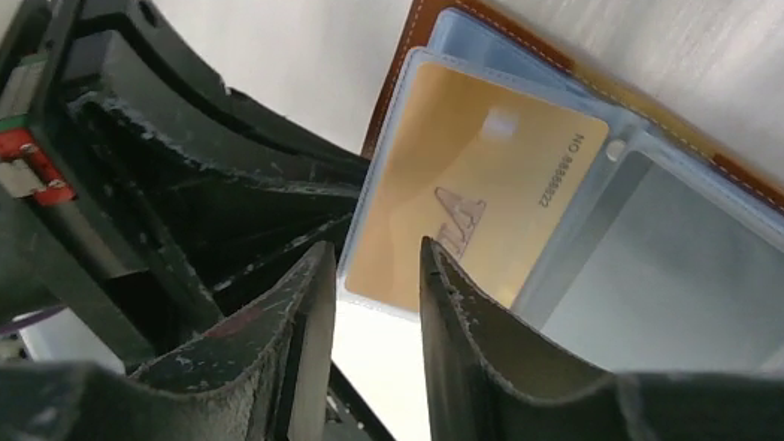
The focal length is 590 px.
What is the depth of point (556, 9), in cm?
16.6
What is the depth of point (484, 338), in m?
0.086
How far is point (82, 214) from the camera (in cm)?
12.5
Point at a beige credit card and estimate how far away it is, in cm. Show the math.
Location: (487, 165)
Edges: (380, 173), (551, 231)
Span in the image = √((551 - 380)² + (231 - 173)²) = 181 px
Actual span ≈ 5.2 cm
Distance = focal length · actual span / span in the image = 590 · 5.2 / 181 = 17.0 cm
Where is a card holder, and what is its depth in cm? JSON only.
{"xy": [775, 284], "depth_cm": 13.4}
